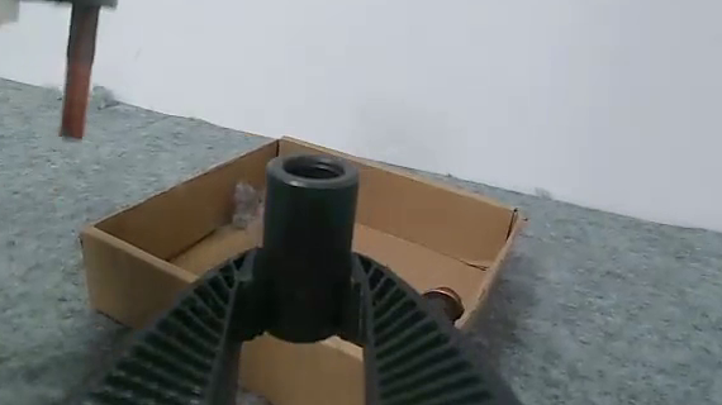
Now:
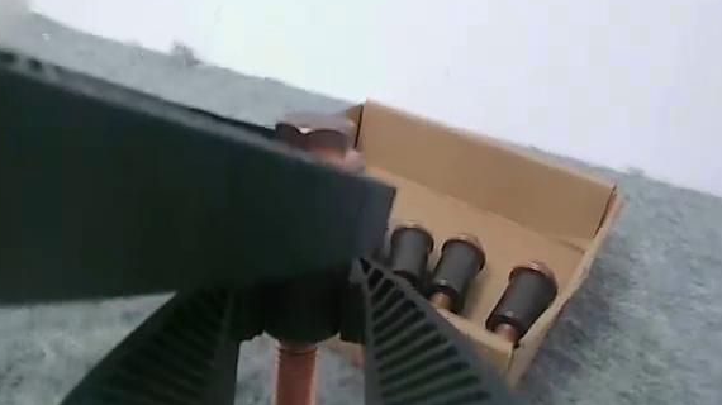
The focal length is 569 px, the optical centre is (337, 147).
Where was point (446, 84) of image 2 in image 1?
[364, 117]
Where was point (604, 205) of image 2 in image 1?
[507, 228]
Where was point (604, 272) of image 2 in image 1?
[511, 291]
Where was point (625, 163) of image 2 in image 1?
[532, 186]
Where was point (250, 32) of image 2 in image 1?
[170, 73]
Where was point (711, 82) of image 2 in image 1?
[602, 108]
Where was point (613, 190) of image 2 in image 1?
[514, 213]
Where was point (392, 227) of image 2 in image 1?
hidden
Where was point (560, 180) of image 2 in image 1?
[467, 205]
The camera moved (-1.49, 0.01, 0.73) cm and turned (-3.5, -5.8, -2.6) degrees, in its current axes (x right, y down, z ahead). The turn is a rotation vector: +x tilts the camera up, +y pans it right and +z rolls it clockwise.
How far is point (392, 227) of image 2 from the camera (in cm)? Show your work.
Same point in image 1: hidden, so can't triangulate
Depth: about 30.4 cm
